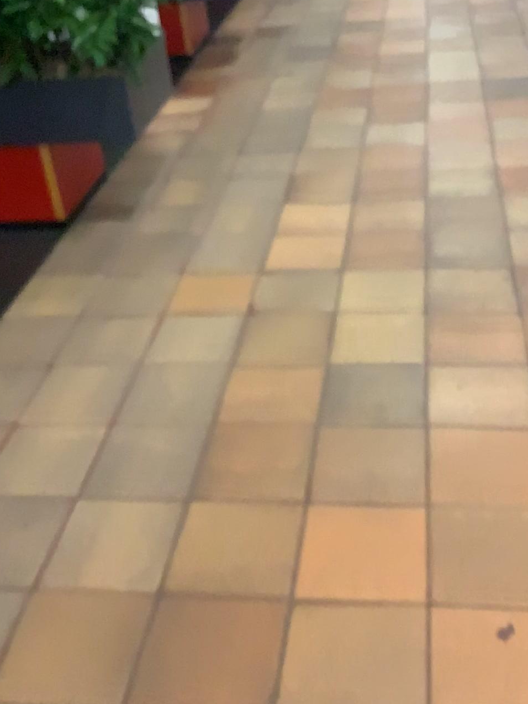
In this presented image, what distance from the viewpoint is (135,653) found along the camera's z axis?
1.65 metres

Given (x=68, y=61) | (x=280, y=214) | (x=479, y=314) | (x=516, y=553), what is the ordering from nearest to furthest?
(x=516, y=553), (x=479, y=314), (x=68, y=61), (x=280, y=214)

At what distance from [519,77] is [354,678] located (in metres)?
3.22

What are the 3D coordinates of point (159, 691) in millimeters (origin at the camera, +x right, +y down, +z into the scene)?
(-176, 573, 1577)

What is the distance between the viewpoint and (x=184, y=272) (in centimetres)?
281

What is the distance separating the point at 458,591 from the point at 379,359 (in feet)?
2.49

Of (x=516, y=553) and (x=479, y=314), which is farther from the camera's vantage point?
(x=479, y=314)

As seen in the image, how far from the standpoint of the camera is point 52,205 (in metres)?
3.10

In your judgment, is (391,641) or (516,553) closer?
(391,641)

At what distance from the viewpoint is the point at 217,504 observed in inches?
76.3

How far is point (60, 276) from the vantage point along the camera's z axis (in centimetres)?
287

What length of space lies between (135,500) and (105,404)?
1.22ft

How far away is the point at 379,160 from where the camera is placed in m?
3.40

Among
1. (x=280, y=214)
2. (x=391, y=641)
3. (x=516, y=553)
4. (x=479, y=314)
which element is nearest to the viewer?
(x=391, y=641)

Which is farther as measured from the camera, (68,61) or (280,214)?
(280,214)

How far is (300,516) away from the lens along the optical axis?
1874mm

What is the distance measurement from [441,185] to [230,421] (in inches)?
55.9

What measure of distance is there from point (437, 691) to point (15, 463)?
1104mm

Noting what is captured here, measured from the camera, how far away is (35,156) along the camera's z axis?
2.98 meters

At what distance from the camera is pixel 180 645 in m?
1.65

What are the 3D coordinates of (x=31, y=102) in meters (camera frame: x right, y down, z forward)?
(-0.75, -0.81, 2.86)

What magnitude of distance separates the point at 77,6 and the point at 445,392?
1629 mm

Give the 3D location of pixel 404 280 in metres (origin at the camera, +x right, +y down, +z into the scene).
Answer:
(0.41, -0.21, 2.61)
